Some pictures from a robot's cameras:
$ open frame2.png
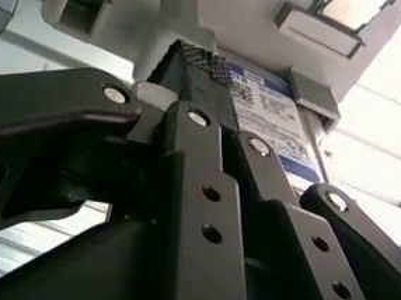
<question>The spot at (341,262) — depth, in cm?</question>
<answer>9.6 centimeters</answer>
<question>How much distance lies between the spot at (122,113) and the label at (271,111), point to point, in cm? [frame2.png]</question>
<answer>23.4 centimeters</answer>
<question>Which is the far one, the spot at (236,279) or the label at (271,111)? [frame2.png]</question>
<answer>the label at (271,111)</answer>
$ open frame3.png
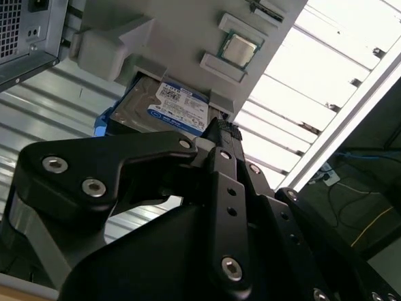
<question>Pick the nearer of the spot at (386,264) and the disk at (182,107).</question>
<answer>the disk at (182,107)</answer>
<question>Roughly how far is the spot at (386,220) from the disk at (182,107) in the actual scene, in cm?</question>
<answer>176.3 centimeters</answer>
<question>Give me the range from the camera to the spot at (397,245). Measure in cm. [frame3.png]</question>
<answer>160.2 centimeters</answer>
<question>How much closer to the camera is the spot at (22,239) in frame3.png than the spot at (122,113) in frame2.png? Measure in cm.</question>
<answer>3.3 centimeters</answer>
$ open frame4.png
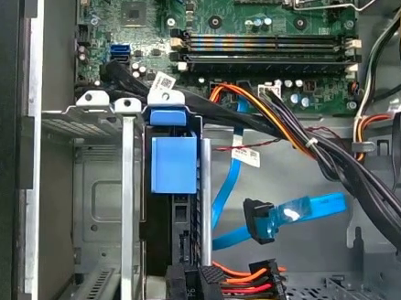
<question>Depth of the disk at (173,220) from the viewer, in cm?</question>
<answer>17.1 centimeters</answer>
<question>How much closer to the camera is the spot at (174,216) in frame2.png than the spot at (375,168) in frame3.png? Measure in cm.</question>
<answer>123.8 centimeters</answer>
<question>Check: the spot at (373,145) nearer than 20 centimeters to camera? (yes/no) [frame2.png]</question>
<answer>no</answer>
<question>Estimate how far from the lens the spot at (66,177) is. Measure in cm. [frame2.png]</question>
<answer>10.8 centimeters</answer>
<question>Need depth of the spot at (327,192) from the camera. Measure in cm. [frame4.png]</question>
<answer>34.0 centimeters</answer>
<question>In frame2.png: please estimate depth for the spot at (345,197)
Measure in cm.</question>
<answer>12.7 centimeters</answer>
